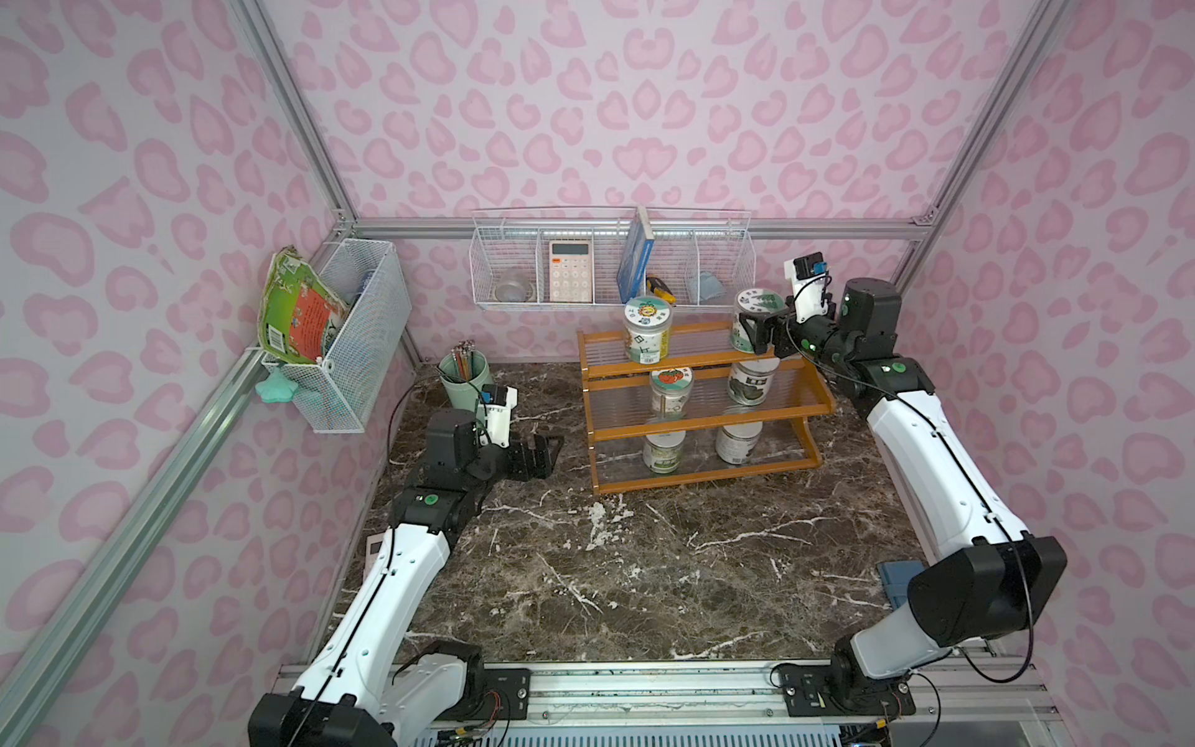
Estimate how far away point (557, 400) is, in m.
1.153
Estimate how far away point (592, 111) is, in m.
0.831
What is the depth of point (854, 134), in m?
0.861
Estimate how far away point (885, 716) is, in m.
0.722
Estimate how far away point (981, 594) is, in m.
0.424
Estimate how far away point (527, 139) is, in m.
0.863
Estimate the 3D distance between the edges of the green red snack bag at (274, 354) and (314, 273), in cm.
16.8
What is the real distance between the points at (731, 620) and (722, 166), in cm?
84.7
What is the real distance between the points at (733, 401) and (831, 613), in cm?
42.0
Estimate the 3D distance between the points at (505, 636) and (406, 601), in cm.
39.3
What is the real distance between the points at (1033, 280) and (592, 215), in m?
0.792
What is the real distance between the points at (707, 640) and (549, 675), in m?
0.276
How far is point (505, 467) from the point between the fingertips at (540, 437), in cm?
12.0
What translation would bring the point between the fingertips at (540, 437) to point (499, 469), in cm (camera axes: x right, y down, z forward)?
-4.0, 3.6, -12.0
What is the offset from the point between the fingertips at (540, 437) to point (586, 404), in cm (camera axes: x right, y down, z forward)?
7.1, -5.3, 11.9
